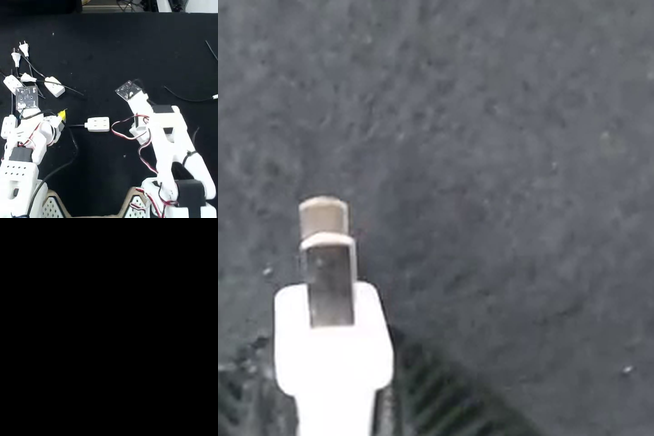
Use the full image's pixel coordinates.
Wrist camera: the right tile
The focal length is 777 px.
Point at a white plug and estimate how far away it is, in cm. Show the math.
Location: (335, 333)
Edge pixels: (281, 389), (393, 365)
Size in pixels = √((393 - 281)² + (389 - 365)²) = 115 px
Actual size ≈ 1.7 cm
Distance from the camera = focal length · actual size / size in pixels = 777 · 1.7 / 115 = 11.5 cm
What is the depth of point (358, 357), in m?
0.114
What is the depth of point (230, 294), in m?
0.130
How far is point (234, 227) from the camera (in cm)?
12.5
